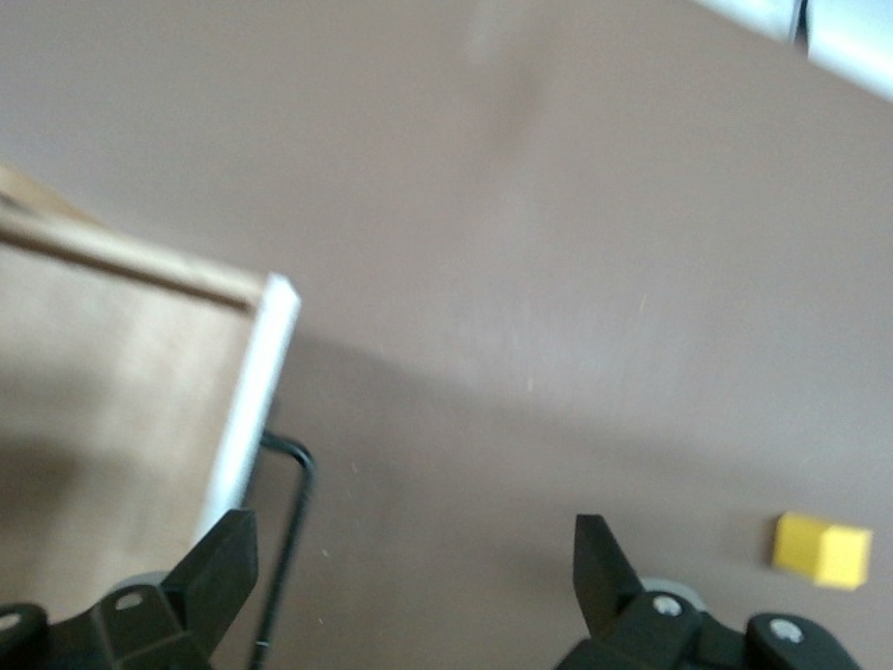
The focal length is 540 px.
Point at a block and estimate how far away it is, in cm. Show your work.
Location: (823, 550)
Edge pixels: (815, 583), (828, 521)
Size in the image = √((828 - 815)² + (583 - 521)²) = 63 px
Real size ≈ 5.5 cm
Depth = focal length × real size / size in the image = 540 × 5.5 / 63 = 47.1 cm
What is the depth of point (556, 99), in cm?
47.7
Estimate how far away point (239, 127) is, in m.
0.41
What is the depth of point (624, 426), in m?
0.48
